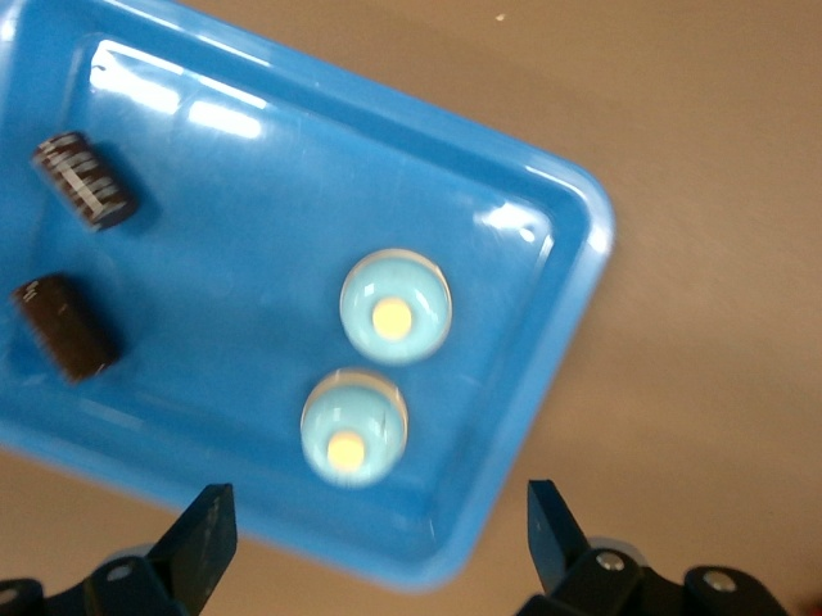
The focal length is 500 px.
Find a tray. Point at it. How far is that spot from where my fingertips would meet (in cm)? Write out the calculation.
Where the fingertips would meet: at (381, 491), depth ≈ 16.4 cm
Tray: at (275, 167), depth ≈ 28.2 cm
Forward = object depth - fingertip depth = 28.2 - 16.4 = 11.8 cm
Right of the fingertips ≈ -6.8 cm
Down from the fingertips ≈ -14.1 cm
Distance = sqrt(forward^2 + right^2 + down^2) = sqrt(11.8^2 + (-6.8)^2 + (-14.1)^2) = 19.6 cm
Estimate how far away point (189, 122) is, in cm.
27.9
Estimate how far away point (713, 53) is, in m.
0.266
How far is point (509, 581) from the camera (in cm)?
33.3
